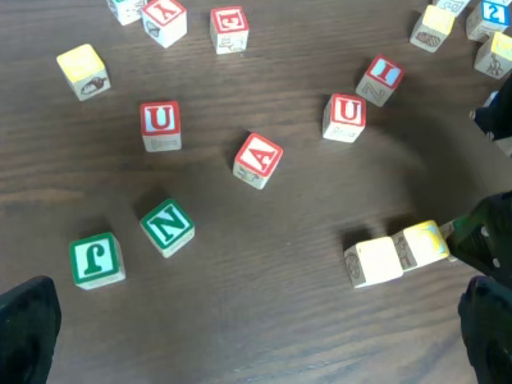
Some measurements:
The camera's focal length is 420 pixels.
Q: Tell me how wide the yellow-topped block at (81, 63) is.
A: 29mm
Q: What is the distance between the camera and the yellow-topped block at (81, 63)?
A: 342mm
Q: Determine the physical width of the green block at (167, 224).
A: 30mm
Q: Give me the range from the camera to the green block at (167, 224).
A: 297mm
